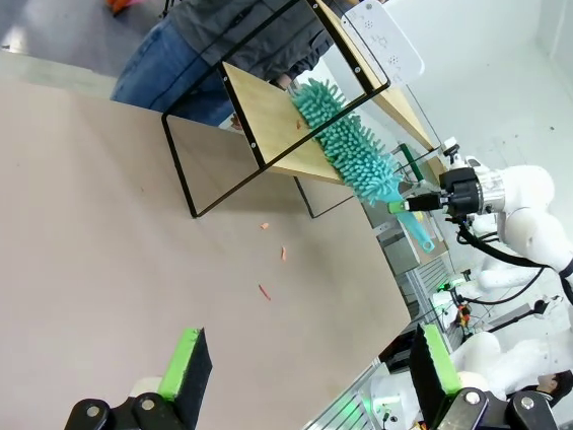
Of the brown table at (86,183) and the spot at pixel (531,115), the one in front from the camera's view is the brown table at (86,183).
The estimated depth of the spot at pixel (194,127) from the camera is seven hundred twenty-seven millimetres.
The spot at pixel (52,119) is at a depth of four hundred fifty-six millimetres.
From the lens, the spot at pixel (498,80) is about three thousand five hundred seventy-three millimetres away.
Of the spot at pixel (111,191) and the spot at pixel (153,134), the one in front from the camera's view is the spot at pixel (111,191).
